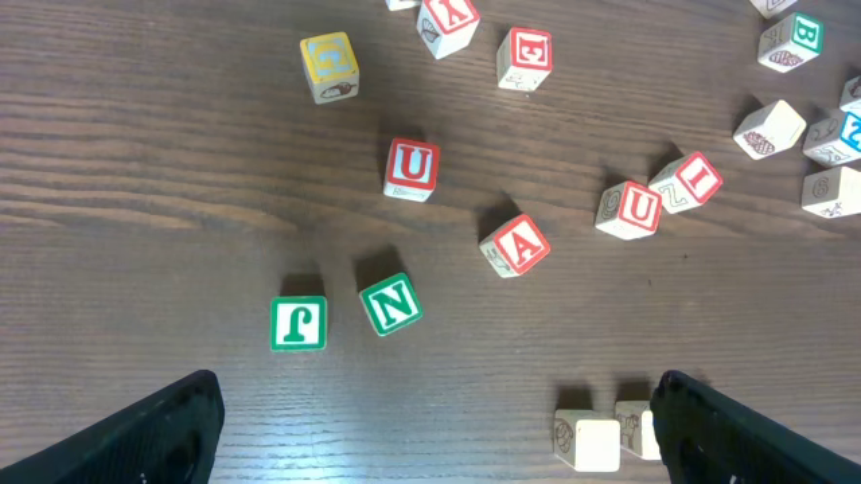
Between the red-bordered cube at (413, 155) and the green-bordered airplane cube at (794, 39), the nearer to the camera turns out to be the red-bordered cube.
